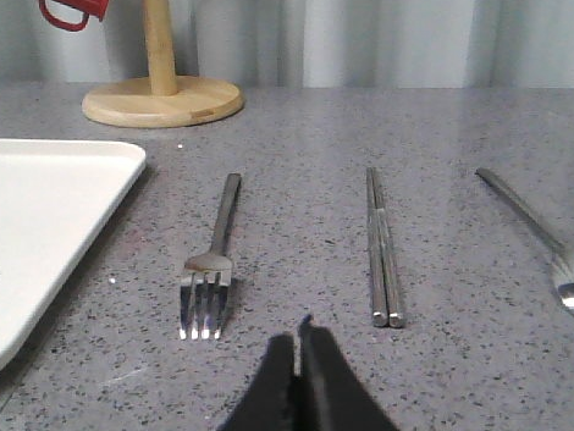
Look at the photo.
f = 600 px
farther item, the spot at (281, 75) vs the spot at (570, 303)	the spot at (281, 75)
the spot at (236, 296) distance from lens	29.1 cm
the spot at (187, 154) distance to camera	46.6 cm
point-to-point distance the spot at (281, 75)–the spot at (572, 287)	43.6 cm
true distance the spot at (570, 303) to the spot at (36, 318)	23.9 cm
